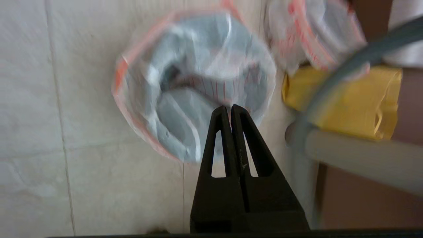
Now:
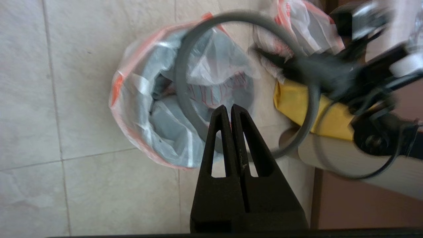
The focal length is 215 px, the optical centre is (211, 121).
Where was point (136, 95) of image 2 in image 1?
[143, 84]
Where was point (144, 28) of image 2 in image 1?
[151, 13]
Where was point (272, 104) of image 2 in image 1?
[280, 97]
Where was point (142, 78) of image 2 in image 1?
[150, 67]
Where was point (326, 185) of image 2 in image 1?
[329, 180]
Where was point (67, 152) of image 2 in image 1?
[70, 141]
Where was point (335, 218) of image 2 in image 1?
[338, 213]
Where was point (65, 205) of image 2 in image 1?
[68, 195]
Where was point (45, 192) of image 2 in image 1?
[47, 182]
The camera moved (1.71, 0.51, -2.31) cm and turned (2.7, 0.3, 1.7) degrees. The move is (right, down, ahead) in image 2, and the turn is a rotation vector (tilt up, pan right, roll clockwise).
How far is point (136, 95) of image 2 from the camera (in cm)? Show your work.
Same point in image 1: (143, 84)
Lens distortion: small
Corrected for the turn = (143, 84) rotated by (-2.7, -0.3, -1.7) degrees = (141, 96)
Parallax in x = 141 - 136 = 5 px, too small to triangulate
Estimated depth ≈ 31.3 cm
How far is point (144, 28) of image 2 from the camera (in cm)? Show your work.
Same point in image 1: (151, 13)
Lens distortion: small
Corrected for the turn = (151, 13) rotated by (-2.7, -0.3, -1.7) degrees = (148, 27)
Parallax in x = 148 - 144 = 4 px, too small to triangulate
Estimated depth ≈ 57.8 cm
